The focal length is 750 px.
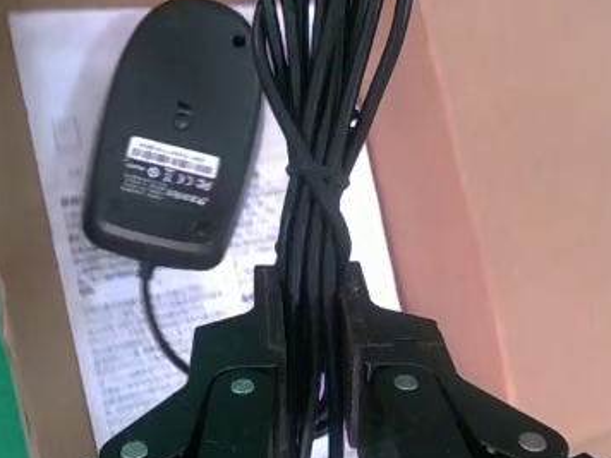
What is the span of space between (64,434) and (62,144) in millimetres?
107

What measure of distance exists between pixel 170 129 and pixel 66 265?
63mm

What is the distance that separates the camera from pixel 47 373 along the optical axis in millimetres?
261

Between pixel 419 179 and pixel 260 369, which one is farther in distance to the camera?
pixel 419 179

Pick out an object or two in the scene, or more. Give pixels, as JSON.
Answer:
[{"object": "mouse cord", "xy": [325, 119]}]

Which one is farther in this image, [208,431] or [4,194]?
[4,194]

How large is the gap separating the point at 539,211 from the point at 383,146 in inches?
2.80

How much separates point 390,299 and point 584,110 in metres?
0.115

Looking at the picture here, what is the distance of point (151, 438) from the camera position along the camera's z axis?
102mm

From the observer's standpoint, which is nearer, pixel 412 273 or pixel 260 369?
pixel 260 369

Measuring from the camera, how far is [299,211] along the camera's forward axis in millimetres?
148

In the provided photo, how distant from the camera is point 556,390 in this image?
30.5cm

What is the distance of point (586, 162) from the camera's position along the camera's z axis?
32.6cm

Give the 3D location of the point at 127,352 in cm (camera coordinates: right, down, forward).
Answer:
(-6.7, 4.7, 27.7)

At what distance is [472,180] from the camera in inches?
11.81

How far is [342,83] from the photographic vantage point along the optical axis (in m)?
0.145

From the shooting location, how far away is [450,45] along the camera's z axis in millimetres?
303

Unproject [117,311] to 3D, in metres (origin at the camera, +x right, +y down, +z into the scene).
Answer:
(-0.071, 0.031, 0.278)
